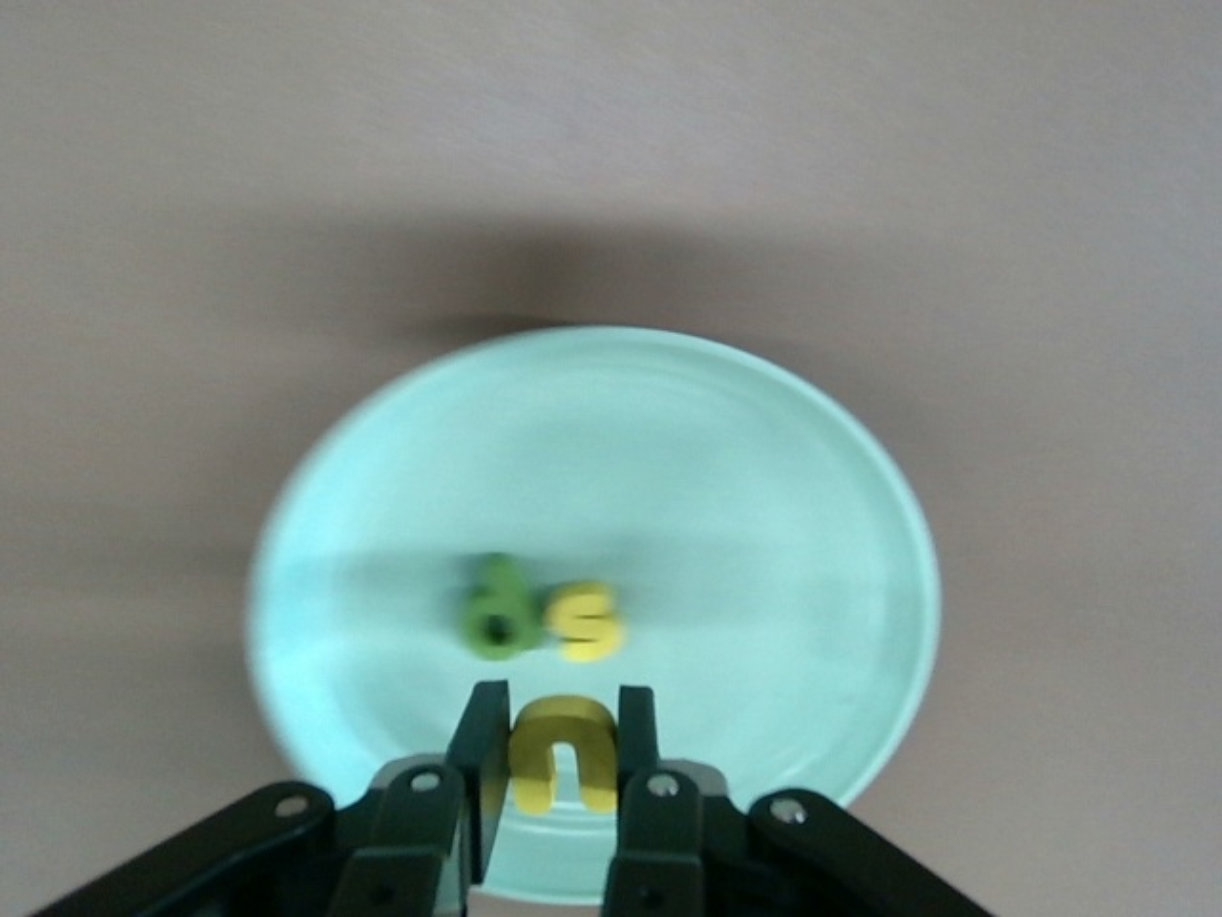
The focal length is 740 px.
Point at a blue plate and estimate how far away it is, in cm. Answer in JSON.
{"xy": [663, 467], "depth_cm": 21.8}
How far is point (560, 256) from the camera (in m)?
0.203
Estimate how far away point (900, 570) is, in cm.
22.0
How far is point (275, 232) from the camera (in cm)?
19.7
